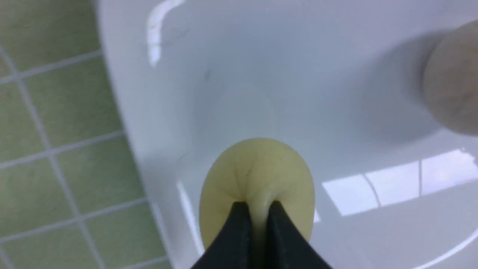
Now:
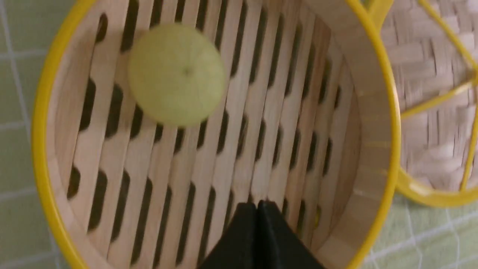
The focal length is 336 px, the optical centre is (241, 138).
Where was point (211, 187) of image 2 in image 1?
out of view
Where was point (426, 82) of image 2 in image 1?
out of view
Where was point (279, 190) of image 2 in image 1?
out of view
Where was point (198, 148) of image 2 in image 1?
out of view
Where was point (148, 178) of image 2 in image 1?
out of view
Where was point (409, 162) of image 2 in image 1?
out of view
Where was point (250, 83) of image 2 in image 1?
out of view
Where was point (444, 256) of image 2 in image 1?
out of view
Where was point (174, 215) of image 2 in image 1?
out of view
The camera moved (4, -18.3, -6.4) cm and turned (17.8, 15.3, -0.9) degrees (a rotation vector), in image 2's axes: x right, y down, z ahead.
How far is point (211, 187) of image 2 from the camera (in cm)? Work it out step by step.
Same point in image 1: out of view, so can't triangulate
Estimated depth ~ 22.4 cm
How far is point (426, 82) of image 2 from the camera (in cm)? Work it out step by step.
Same point in image 1: out of view, so can't triangulate
Estimated depth ~ 28.7 cm
